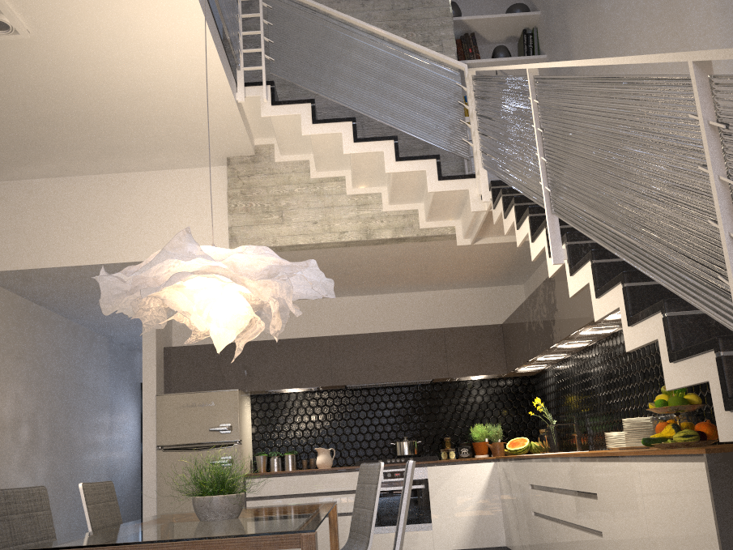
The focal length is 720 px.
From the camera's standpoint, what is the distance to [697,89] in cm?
186

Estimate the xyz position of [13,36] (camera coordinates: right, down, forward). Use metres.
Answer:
(-2.09, -1.41, 4.27)

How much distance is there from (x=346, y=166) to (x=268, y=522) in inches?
148

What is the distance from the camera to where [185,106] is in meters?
5.28

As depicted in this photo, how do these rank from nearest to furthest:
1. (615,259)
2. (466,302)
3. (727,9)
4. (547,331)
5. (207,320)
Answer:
(615,259), (207,320), (727,9), (547,331), (466,302)

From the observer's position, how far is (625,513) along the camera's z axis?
3.52 metres

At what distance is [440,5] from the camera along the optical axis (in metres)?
6.53

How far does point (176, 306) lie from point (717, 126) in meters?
2.26

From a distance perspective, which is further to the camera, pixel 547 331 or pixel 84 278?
pixel 84 278

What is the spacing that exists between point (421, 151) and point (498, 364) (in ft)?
8.24

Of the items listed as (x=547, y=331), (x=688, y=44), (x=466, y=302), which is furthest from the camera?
(x=466, y=302)

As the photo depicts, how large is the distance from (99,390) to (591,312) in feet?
21.2

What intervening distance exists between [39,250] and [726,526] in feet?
18.2

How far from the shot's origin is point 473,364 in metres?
7.42

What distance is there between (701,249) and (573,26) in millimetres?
4393

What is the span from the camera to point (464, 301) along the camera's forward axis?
7.95 meters

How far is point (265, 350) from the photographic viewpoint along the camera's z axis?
7.46 metres

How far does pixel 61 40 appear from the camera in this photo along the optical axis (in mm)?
4401

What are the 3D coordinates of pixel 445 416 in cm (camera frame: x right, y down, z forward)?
(84, 151, 762)

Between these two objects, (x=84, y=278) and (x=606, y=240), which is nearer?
(x=606, y=240)

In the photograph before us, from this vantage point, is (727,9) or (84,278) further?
(84,278)

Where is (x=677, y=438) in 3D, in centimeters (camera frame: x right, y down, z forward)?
(148, 78, 340)

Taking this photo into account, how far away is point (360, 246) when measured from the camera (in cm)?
617
